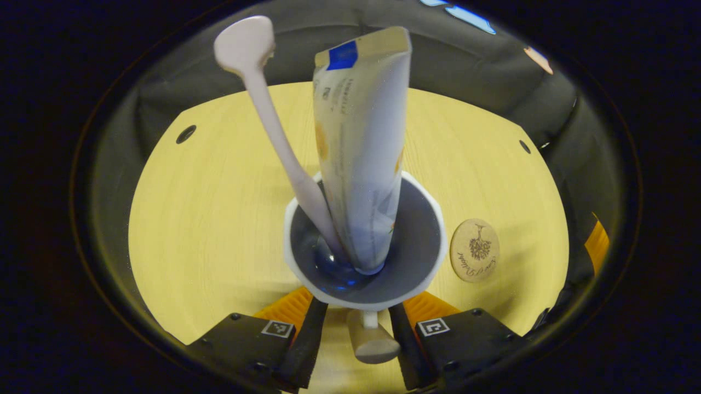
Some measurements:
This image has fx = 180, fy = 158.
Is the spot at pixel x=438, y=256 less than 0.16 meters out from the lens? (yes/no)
yes

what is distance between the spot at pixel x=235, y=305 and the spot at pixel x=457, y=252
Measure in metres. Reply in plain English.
roughly 0.26 meters

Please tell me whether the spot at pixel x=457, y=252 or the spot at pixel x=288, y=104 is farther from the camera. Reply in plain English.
I think the spot at pixel x=288, y=104.

